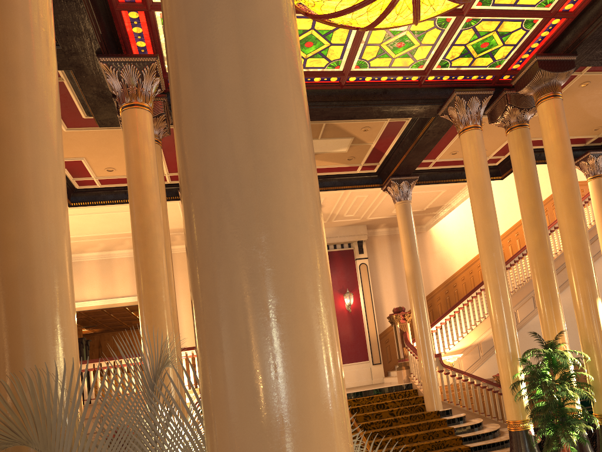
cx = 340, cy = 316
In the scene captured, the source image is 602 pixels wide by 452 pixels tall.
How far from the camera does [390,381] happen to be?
47.9ft

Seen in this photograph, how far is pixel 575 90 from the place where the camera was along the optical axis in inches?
349

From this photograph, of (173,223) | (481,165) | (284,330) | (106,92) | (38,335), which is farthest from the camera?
(173,223)

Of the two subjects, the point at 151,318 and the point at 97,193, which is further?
the point at 97,193

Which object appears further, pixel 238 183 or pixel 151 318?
pixel 151 318

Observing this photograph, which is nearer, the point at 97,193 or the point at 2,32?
the point at 2,32

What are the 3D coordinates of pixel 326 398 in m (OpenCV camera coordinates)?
(-0.03, 0.18, 1.15)

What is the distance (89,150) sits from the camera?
846 cm

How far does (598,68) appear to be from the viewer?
27.1 feet

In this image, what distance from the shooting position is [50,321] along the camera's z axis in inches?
72.1

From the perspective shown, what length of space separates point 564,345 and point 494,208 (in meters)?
2.32

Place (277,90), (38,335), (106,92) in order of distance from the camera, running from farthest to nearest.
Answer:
1. (106,92)
2. (38,335)
3. (277,90)

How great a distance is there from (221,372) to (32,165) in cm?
134

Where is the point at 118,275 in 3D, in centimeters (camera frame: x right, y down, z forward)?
(-629, -118, 1440)

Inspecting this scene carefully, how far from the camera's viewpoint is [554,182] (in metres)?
7.18

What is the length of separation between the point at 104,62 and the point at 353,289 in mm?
10428

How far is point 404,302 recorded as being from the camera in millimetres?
16092

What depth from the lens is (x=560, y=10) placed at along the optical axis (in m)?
6.66

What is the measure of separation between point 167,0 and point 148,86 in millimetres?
5453

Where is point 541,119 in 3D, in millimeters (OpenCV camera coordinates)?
(2820, -2820, 7311)

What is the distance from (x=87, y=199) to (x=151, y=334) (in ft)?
18.9

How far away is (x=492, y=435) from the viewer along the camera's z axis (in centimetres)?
967

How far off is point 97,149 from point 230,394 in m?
8.80
